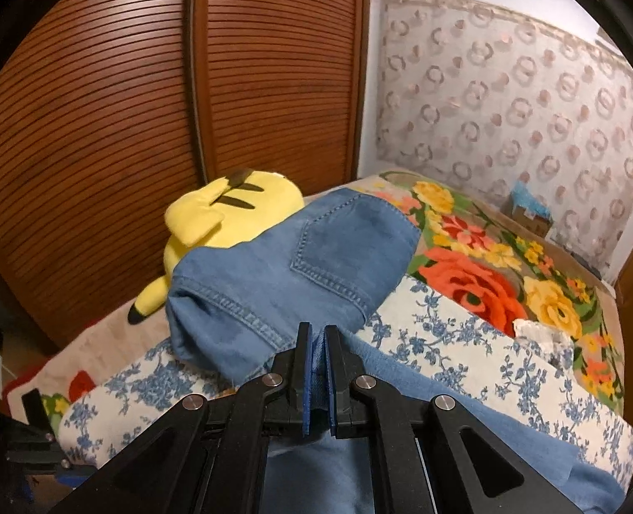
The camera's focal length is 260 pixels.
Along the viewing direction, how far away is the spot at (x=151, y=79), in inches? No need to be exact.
16

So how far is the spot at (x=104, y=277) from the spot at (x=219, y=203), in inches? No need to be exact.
16

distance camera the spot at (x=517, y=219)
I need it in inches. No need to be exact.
48

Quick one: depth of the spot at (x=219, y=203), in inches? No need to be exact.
22

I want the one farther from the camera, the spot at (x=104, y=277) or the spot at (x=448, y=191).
spot at (x=448, y=191)

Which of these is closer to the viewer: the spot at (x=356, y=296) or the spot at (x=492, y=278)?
spot at (x=356, y=296)

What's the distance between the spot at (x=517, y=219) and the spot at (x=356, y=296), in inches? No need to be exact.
63

